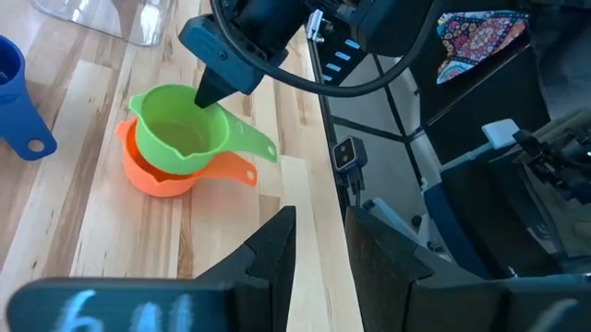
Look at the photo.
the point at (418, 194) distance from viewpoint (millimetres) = 2085
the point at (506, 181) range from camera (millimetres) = 1329
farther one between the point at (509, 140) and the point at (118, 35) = point at (509, 140)
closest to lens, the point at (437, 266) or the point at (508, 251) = point at (437, 266)
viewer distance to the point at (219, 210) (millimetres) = 355
